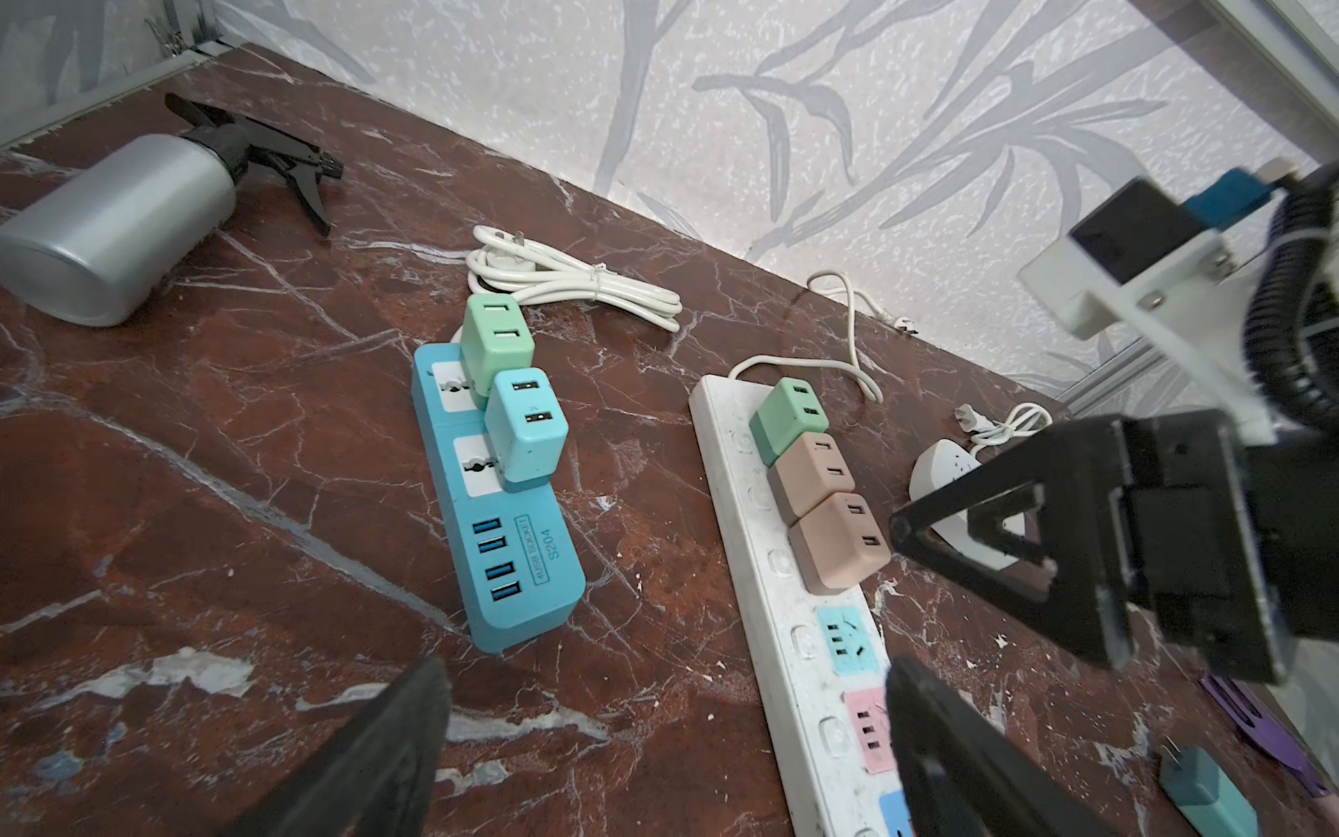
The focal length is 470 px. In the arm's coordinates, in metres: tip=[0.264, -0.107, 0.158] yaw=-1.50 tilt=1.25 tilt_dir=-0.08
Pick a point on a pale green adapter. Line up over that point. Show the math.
Pale green adapter: pixel (497, 337)
Where the gripper would land: (509, 793)
Error right in the image: about -0.057 m
Error up in the image: about 0.161 m
Image right, in the arm's axes = (cos(yaw), sin(yaw)) = (cos(-1.50), sin(-1.50)) = (0.071, -0.997)
Image up, in the arm's axes = (-sin(yaw), cos(yaw)) = (0.997, 0.071)
Move = error right * image right + error up * image up = -0.057 * (0.071, -0.997) + 0.161 * (0.997, 0.071) = (0.156, 0.068) m
Target = tip + move = (0.264, -0.107) + (0.156, 0.068) = (0.420, -0.039) m
Length of the move = sqrt(0.156^2 + 0.068^2) = 0.170 m
Lined up to begin with (within 0.02 m)? 0.170 >= 0.02, so no
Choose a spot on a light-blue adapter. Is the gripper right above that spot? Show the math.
Light-blue adapter: pixel (526, 426)
Where the gripper would land: (509, 793)
Error right in the image: about -0.033 m, after correcting for the viewing angle (in raw pixels, the point is right of the landing spot)
Error up in the image: about 0.116 m
Image right, in the arm's axes = (cos(yaw), sin(yaw)) = (cos(-1.50), sin(-1.50)) = (0.071, -0.997)
Image up, in the arm's axes = (-sin(yaw), cos(yaw)) = (0.997, 0.071)
Move = error right * image right + error up * image up = -0.033 * (0.071, -0.997) + 0.116 * (0.997, 0.071) = (0.113, 0.041) m
Target = tip + move = (0.264, -0.107) + (0.113, 0.041) = (0.377, -0.066) m
Length of the move = sqrt(0.113^2 + 0.041^2) = 0.120 m
Lined up (within 0.02 m)? 0.120 >= 0.02, so no
